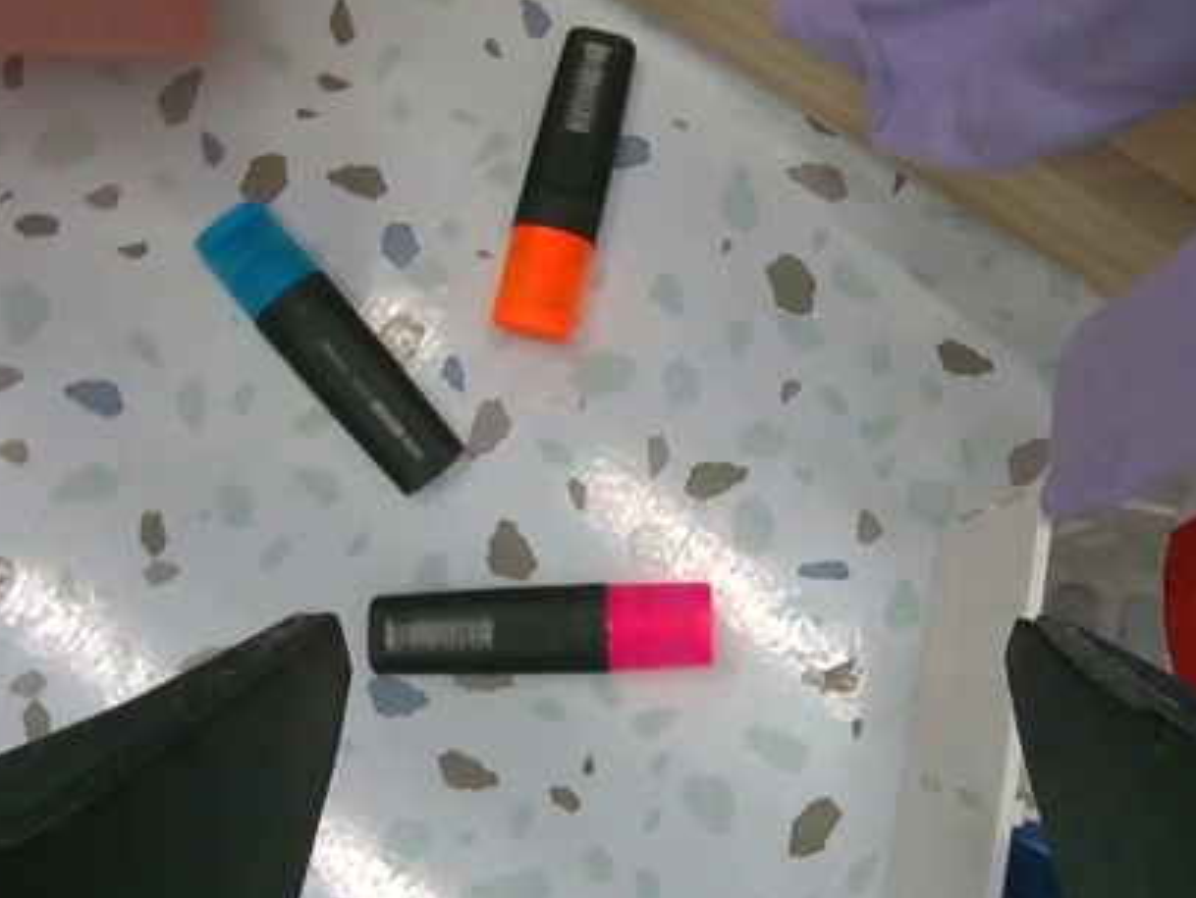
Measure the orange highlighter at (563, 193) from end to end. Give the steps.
Actual span ~ 10.6 cm
Edges: (531, 337), (600, 30)
Span in pixels = sqrt((600 - 531)**2 + (337 - 30)**2) = 315 px
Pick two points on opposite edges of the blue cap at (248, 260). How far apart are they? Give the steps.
Actual span ~ 2.5 cm
Edges: (223, 280), (286, 232)
Span in pixels = sqrt((286 - 223)**2 + (280 - 232)**2) = 79 px
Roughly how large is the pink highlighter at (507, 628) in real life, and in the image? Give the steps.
Actual span ~ 10.4 cm
Edges: (369, 628), (714, 628)
Span in pixels = 714 - 369 = 345 px
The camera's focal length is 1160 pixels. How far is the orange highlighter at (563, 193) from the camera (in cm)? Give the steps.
Depth = focal length * actual span / span in pixels = 1160 * 10.6 / 315 = 39.0 cm
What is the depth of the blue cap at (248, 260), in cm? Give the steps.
Depth = focal length * actual span / span in pixels = 1160 * 2.5 / 79 = 36.7 cm
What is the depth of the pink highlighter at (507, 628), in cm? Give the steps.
Depth = focal length * actual span / span in pixels = 1160 * 10.4 / 345 = 35.0 cm
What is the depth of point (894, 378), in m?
0.38
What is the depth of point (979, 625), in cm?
32.2
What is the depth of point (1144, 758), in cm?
10.7
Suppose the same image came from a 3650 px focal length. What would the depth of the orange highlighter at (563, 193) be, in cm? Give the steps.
Depth = focal length * actual span / span in pixels = 3650 * 10.6 / 315 = 122.8 cm
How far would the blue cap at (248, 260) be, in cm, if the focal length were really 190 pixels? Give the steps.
Depth = focal length * actual span / span in pixels = 190 * 2.5 / 79 = 6.0 cm
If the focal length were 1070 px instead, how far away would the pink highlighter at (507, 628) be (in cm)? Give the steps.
Depth = focal length * actual span / span in pixels = 1070 * 10.4 / 345 = 32.3 cm
